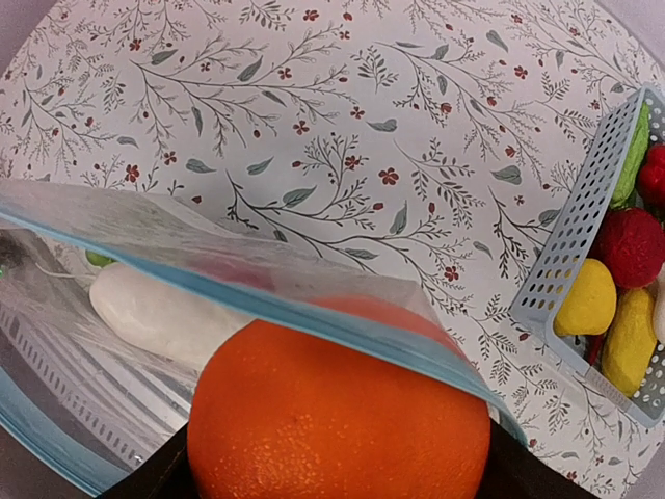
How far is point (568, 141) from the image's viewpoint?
12.41 inches

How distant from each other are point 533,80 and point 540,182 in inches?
4.67

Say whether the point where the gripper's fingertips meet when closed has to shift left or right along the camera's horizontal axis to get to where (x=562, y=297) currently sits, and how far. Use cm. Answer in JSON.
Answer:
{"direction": "right", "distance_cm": 16.9}

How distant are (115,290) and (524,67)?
427 mm

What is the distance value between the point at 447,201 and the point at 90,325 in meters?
0.383

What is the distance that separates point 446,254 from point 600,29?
1.309ft

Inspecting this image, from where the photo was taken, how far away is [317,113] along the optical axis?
0.317 metres

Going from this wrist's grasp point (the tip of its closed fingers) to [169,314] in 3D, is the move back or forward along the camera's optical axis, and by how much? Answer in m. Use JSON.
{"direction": "forward", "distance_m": 0.081}

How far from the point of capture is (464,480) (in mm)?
61

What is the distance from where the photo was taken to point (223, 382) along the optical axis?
68 mm

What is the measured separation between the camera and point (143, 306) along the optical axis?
172 millimetres

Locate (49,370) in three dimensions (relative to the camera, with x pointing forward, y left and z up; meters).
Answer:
(0.306, 0.334, -0.145)

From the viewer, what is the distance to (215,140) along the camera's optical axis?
0.317 meters

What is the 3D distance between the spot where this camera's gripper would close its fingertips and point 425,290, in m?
0.231

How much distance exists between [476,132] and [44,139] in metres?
0.494

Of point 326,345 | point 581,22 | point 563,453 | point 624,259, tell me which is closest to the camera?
point 326,345

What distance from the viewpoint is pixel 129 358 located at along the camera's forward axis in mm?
307

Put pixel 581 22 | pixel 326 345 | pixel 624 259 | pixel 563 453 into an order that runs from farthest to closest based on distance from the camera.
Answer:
pixel 581 22 → pixel 563 453 → pixel 624 259 → pixel 326 345

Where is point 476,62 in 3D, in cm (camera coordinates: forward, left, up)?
(31.9, -15.1, 19.5)

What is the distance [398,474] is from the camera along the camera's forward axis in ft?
0.183

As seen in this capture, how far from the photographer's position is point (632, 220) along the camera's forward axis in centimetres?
23.3

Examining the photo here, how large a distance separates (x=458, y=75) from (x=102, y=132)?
0.385 metres

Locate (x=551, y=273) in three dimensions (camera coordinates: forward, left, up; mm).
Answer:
(266, -187, -23)

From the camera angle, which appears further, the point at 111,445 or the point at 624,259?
the point at 111,445

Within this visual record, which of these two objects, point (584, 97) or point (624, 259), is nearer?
point (624, 259)

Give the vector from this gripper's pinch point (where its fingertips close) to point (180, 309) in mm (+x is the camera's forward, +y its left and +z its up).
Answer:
(83, 84, 19)
